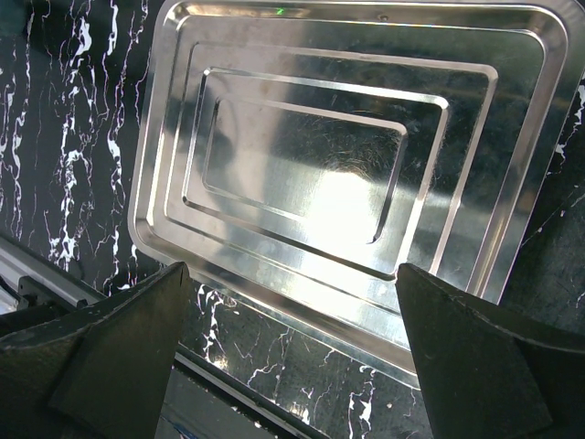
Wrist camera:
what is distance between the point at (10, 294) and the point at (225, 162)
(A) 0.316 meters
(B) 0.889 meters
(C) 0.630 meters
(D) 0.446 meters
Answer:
(D)
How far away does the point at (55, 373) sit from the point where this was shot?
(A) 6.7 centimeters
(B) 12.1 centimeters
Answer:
(A)
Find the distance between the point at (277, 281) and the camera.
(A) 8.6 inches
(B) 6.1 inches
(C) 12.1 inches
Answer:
(C)
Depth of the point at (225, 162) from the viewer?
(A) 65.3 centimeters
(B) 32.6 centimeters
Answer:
(B)
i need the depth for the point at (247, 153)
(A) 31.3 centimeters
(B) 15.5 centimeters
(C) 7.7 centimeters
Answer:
(A)
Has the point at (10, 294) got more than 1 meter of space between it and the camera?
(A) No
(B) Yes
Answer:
(A)
